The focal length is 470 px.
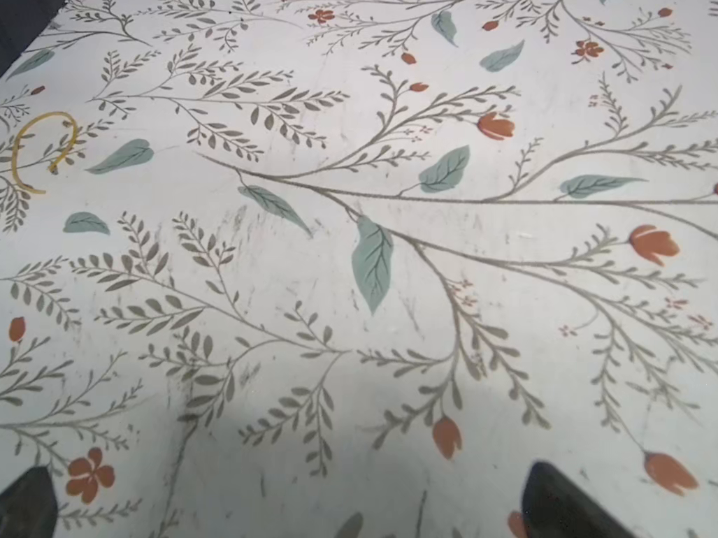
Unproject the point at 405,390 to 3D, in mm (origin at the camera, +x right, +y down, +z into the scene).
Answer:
(13, 34, 155)

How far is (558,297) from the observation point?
17.4 cm

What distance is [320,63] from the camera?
247 millimetres

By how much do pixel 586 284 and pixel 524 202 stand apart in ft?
0.12

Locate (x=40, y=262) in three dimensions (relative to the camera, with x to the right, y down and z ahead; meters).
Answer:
(-0.132, -0.002, 0.178)

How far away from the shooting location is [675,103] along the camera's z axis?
0.739 ft

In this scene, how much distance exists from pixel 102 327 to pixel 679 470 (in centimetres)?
18.2

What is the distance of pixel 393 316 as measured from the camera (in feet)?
0.55

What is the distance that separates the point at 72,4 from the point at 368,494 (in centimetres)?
34.1

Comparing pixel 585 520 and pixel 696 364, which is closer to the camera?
pixel 585 520

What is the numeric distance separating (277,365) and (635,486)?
0.339ft

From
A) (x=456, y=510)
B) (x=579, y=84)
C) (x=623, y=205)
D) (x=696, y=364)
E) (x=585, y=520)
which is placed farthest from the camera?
(x=579, y=84)

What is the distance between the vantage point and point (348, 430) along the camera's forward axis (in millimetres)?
149

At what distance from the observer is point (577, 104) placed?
226 millimetres

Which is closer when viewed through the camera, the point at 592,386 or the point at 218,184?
the point at 592,386

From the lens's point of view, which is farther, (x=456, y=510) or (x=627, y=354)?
(x=627, y=354)

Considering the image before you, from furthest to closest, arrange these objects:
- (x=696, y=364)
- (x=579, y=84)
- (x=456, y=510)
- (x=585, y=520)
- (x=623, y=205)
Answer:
1. (x=579, y=84)
2. (x=623, y=205)
3. (x=696, y=364)
4. (x=456, y=510)
5. (x=585, y=520)

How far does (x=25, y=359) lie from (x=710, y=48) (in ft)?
1.07

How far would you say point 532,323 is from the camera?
0.17 m

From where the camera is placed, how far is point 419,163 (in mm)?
207

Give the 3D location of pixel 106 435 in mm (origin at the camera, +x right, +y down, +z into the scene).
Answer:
(-81, 49, 144)

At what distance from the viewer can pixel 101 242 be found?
0.601 ft

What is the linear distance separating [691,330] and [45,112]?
0.30 metres
